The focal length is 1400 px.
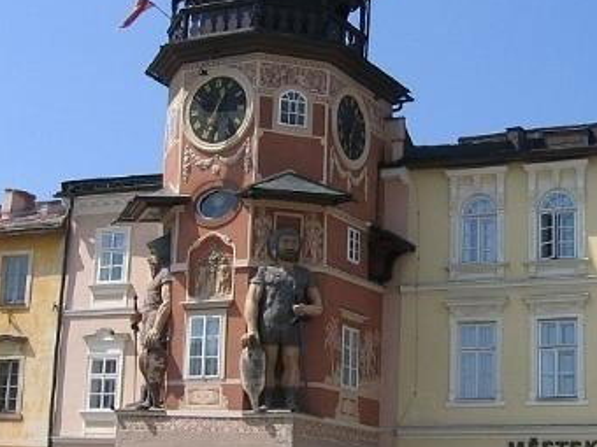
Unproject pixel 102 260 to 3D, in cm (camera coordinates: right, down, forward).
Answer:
(-545, 102, 3963)

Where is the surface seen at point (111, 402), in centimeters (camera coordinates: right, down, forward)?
(-505, 485, 3854)

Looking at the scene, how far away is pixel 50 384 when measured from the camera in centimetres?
3937

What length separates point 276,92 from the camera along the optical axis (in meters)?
34.7

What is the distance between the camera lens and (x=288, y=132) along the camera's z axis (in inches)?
1360

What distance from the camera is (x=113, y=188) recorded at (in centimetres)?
3972

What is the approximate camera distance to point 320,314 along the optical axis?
1309 inches

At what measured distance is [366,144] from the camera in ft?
120

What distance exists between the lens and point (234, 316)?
33137 mm

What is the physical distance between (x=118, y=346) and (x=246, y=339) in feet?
24.6

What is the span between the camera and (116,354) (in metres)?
38.8

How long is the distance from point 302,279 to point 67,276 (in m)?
9.55

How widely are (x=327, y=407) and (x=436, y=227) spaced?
6018 mm

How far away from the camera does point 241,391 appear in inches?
1287

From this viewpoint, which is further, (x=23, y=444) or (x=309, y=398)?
(x=23, y=444)

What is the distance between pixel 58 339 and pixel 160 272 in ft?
20.6

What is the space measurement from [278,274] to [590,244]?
8.04 metres

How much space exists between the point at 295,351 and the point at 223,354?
5.78ft

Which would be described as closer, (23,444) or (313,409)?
(313,409)

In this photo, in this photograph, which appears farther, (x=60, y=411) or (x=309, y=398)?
(x=60, y=411)

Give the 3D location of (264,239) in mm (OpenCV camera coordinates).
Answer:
(-806, 372, 33392)
